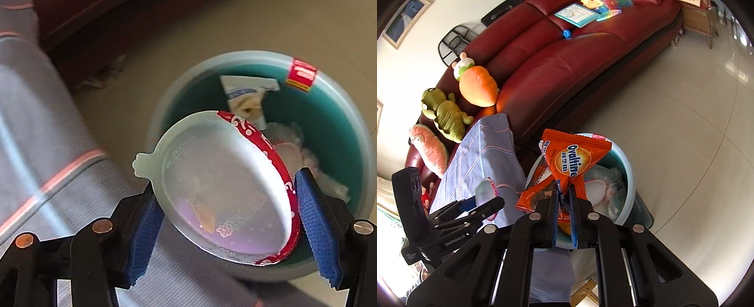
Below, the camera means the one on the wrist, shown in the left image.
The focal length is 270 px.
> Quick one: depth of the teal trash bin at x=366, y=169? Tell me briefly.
Its depth is about 242mm.
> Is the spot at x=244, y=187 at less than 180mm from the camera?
yes
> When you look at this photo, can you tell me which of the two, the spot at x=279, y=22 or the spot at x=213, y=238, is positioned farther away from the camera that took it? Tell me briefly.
The spot at x=279, y=22 is more distant.
